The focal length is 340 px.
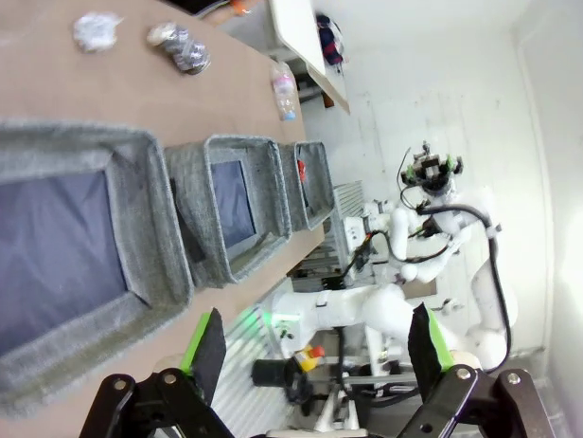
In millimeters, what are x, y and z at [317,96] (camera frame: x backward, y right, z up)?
(-3348, 261, 1249)

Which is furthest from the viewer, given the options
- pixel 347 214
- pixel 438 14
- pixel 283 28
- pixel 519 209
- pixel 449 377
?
pixel 519 209

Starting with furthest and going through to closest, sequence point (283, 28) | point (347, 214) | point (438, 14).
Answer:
point (438, 14) > point (347, 214) > point (283, 28)

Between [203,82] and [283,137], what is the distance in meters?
0.376

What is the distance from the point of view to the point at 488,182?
3.202m

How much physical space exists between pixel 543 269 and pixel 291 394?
3.509 metres

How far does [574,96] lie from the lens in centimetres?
203.9

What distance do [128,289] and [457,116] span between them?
3.588m

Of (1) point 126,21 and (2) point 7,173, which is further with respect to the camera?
(1) point 126,21

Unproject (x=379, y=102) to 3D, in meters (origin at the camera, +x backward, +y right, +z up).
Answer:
(-3.454, 0.940, 1.243)

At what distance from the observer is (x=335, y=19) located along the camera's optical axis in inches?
103.59

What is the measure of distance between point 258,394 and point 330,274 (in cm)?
138.5

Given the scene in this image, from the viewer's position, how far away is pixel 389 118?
3452 millimetres

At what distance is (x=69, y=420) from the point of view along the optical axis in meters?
0.272

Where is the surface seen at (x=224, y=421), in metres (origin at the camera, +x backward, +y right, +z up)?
(-0.731, -0.166, -0.493)

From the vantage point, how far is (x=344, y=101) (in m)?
2.861

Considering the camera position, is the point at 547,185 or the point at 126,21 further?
the point at 547,185

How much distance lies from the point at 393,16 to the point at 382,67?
2.549ft

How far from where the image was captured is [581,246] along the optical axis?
235.0 centimetres

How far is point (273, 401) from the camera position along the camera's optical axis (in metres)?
0.955

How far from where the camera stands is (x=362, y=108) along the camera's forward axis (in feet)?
11.595

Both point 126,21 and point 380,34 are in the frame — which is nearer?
point 126,21

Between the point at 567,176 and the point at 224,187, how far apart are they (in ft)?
10.835
